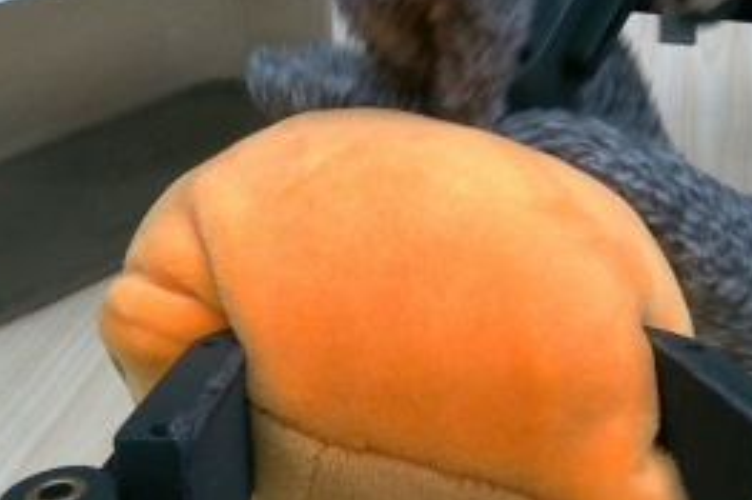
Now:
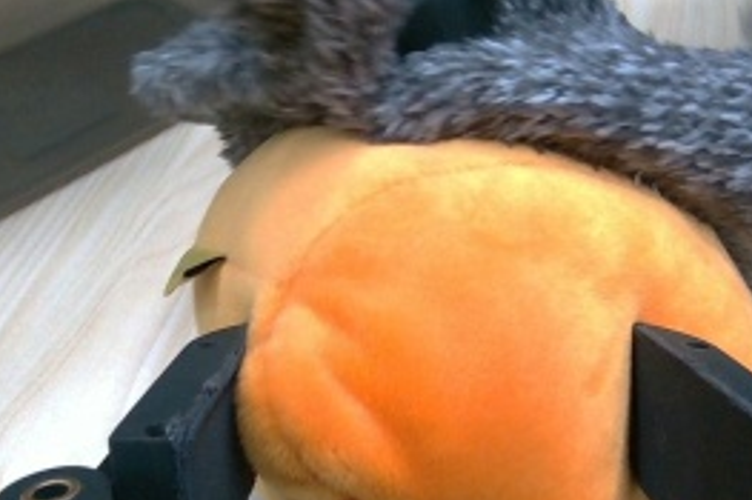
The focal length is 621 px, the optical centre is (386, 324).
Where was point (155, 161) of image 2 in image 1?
hidden
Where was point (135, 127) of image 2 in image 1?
hidden
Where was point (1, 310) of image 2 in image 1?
[67, 386]
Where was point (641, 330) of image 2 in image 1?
moved
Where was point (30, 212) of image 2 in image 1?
[101, 288]
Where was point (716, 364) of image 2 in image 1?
on the gripper
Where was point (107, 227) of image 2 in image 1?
hidden
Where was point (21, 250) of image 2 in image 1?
[91, 325]
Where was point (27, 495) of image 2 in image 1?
on the gripper
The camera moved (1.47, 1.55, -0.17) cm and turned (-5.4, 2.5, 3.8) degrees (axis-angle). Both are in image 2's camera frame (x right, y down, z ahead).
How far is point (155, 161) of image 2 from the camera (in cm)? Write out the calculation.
Same point in image 1: hidden, so can't triangulate
Depth by eye: about 27.2 cm
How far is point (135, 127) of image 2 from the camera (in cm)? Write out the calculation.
Same point in image 1: hidden, so can't triangulate
Depth by eye: about 27.8 cm
